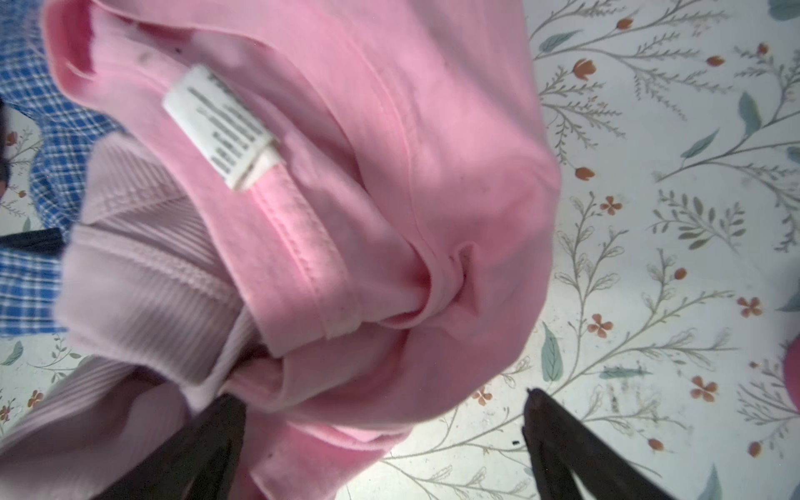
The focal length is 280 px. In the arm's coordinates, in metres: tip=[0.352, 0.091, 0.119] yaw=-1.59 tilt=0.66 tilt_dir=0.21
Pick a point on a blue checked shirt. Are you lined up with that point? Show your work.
Blue checked shirt: pixel (71, 126)
Going straight down, the gripper lands at: (412, 349)
Offset right in the image ≈ -0.152 m
Offset up in the image ≈ 0.110 m
Image right, in the arm's axes = (cos(yaw), sin(yaw)) = (cos(-1.59), sin(-1.59)) = (-0.019, -1.000)
Image up, in the arm's axes = (-sin(yaw), cos(yaw)) = (1.000, -0.019)
Move = offset right × image right + offset up × image up = -0.152 × (-0.019, -1.000) + 0.110 × (1.000, -0.019) = (0.113, 0.150) m
Target = tip + move = (0.352, 0.091) + (0.113, 0.150) = (0.465, 0.241) m
Distance to move = √(0.113² + 0.150²) = 0.188 m
Lined up (within 0.02 m)? 0.188 ≥ 0.02, so no
